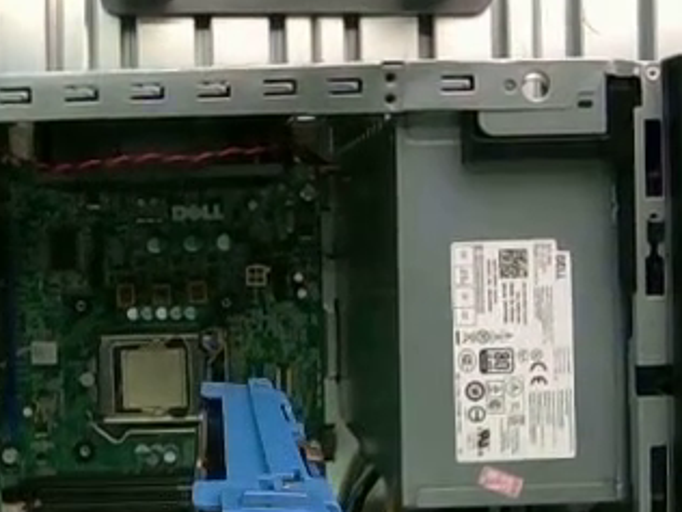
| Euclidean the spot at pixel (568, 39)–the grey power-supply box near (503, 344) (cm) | 22.9 |
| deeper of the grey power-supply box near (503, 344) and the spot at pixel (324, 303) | spot at pixel (324, 303) |
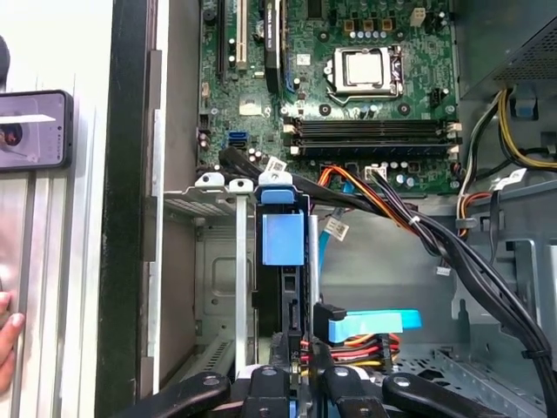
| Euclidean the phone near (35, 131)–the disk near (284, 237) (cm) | 30.4 |
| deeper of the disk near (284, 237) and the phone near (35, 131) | phone |
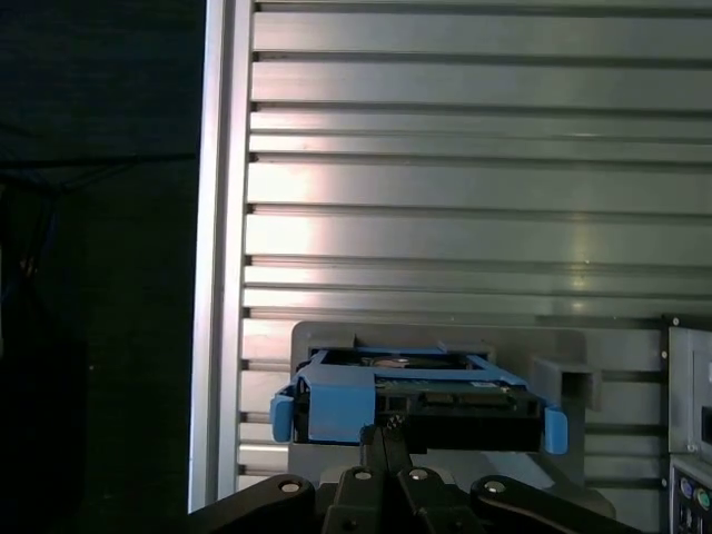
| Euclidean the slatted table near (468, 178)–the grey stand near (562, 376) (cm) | 15.9 |
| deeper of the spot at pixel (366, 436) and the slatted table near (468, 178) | slatted table near (468, 178) |
